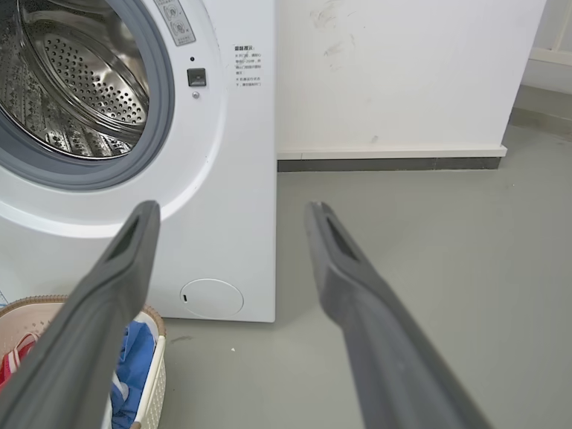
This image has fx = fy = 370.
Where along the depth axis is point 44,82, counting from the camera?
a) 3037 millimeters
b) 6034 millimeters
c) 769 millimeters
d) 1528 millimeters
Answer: c
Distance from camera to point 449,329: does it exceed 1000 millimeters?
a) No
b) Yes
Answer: a
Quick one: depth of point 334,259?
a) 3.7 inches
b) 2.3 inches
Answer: a
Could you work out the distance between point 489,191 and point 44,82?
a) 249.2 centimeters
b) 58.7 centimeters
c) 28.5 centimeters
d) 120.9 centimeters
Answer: d
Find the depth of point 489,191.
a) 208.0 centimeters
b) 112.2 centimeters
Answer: b
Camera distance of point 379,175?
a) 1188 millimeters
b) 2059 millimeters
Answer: a
